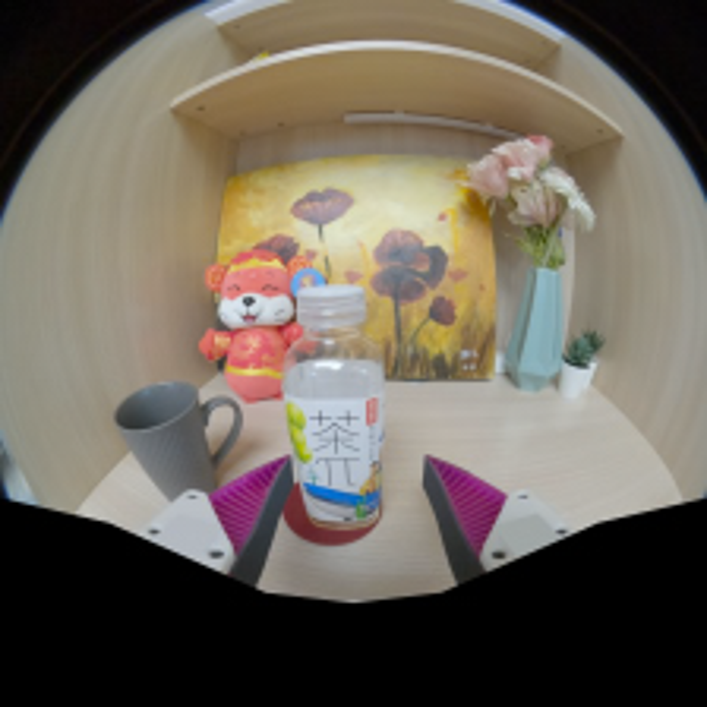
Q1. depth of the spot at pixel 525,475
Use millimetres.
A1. Estimated at 229 mm.

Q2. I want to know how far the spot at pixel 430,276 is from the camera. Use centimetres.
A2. Roughly 41.9 cm from the viewpoint.

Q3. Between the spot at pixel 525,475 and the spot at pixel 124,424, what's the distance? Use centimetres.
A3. About 38.8 cm, straight-line.

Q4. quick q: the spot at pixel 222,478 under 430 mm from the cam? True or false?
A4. True

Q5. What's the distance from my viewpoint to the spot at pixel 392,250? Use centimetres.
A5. The depth is 41.9 cm.

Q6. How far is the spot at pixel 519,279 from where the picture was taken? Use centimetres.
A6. Roughly 47.2 cm from the viewpoint.

